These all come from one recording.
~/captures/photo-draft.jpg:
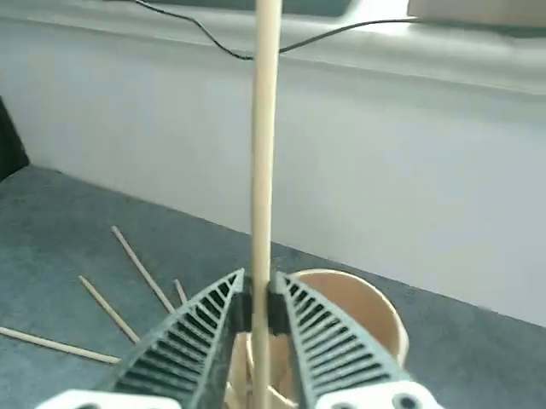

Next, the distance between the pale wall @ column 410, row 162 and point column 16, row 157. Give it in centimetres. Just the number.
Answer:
61.5
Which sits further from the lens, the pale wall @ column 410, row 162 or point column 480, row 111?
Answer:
pale wall @ column 410, row 162
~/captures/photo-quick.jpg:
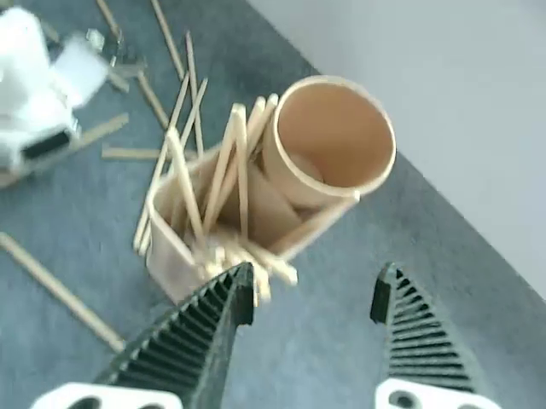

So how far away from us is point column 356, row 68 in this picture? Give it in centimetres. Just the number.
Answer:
42.4
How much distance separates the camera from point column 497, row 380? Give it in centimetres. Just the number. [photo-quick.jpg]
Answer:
41.0
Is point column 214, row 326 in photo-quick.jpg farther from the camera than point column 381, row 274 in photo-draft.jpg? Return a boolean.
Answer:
False
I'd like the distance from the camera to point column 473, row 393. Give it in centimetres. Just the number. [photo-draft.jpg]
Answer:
33.7
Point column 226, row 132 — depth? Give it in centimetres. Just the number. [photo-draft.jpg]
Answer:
41.8
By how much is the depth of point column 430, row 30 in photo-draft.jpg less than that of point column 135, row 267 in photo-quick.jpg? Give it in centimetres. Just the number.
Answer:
6.9
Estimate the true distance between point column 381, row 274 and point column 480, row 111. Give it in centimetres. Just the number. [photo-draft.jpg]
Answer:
21.8
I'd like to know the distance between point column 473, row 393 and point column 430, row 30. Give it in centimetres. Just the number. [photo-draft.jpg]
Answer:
30.1
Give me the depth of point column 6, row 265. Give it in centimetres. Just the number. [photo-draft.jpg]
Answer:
46.7
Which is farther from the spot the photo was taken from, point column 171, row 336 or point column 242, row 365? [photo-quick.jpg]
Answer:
point column 242, row 365
